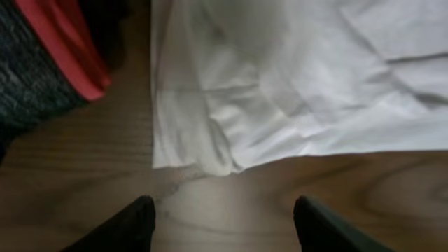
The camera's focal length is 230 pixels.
Estimate the straight-line distance from the gripper tips to the white cloth seen at x=292, y=78. Reply in plain English. The gap is 5 inches.
